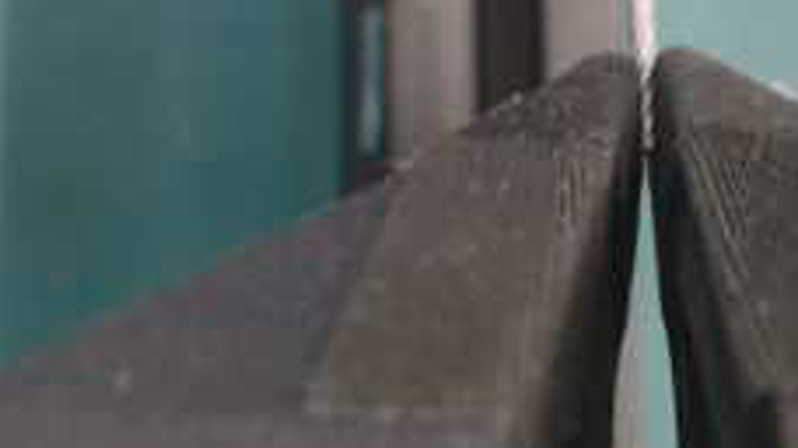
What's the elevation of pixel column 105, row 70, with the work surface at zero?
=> 0 mm
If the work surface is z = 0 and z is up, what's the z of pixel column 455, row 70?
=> 36 mm
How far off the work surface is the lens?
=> 199 mm
